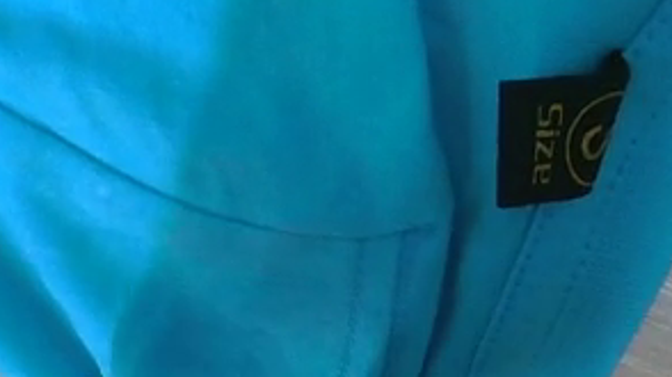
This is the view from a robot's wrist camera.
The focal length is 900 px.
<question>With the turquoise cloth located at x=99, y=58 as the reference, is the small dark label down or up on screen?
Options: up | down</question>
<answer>down</answer>
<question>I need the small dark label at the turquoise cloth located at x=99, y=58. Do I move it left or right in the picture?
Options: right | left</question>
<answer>left</answer>
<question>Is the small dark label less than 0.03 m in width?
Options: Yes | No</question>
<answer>Yes</answer>
